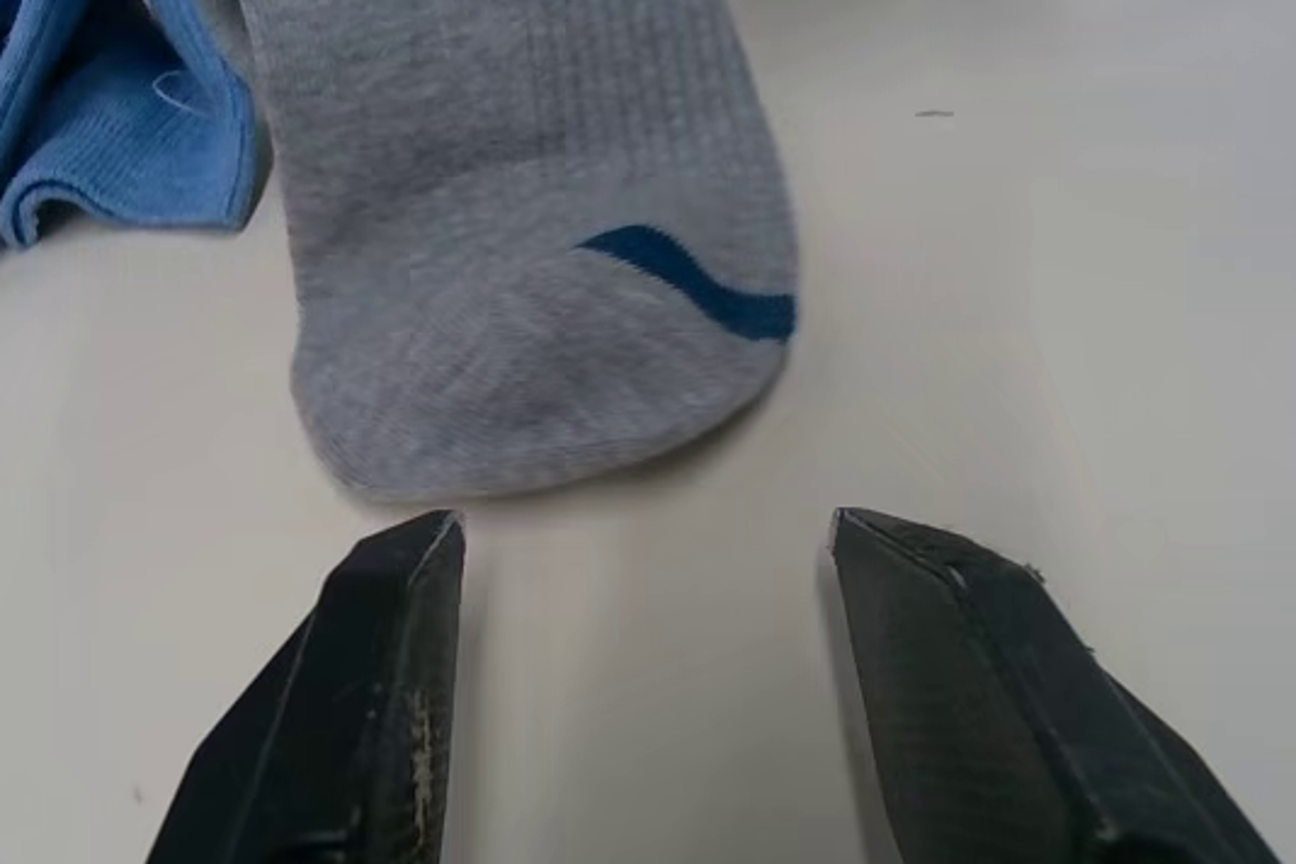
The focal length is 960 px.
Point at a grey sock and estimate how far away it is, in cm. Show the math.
Position in the image: (493, 61)
Opposite edges: (287, 215), (759, 102)
Size in the image = sqrt((759 - 287)^2 + (215 - 102)^2) = 485 px
True size ≈ 7.7 cm
Distance = focal length * true size / size in the image = 960 * 7.7 / 485 = 15.2 cm
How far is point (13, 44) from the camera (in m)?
0.202
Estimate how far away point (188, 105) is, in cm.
20.4
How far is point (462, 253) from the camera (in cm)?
14.4
